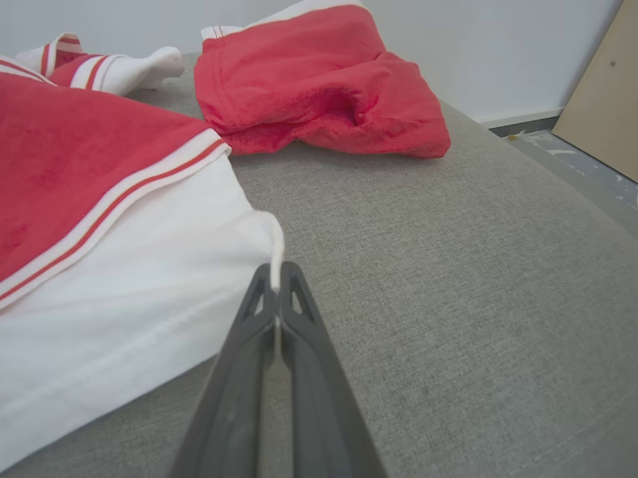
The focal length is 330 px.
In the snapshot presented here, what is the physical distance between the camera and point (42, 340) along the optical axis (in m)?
0.103

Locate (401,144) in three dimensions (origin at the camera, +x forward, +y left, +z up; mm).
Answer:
(198, -48, 55)

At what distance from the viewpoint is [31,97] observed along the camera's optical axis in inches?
6.44

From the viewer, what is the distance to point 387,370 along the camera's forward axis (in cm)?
13.0

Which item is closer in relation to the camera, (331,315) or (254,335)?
(254,335)

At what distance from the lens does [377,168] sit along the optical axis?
0.212 metres

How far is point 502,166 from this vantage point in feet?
0.768

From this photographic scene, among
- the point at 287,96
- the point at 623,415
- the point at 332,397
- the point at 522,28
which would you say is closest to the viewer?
the point at 332,397

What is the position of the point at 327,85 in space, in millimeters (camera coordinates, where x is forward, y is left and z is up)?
(182, -4, 83)

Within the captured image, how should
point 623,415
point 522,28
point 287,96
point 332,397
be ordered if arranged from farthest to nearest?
point 522,28, point 287,96, point 623,415, point 332,397

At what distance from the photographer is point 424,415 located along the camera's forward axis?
4.78 inches

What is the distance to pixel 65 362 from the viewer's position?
0.336 feet

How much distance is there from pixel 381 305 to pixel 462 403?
0.050 m

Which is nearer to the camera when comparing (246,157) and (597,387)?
(597,387)

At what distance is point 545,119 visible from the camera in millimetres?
966

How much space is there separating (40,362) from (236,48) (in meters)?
0.229

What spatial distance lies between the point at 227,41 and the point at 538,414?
11.87 inches

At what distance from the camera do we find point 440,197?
20.0 centimetres

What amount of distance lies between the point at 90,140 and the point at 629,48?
3.694 ft

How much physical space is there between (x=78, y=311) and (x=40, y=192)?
0.087 meters

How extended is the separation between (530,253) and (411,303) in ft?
0.260

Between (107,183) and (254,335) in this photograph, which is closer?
(254,335)

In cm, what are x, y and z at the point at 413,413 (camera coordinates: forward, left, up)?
(12.1, -3.6, -6.7)
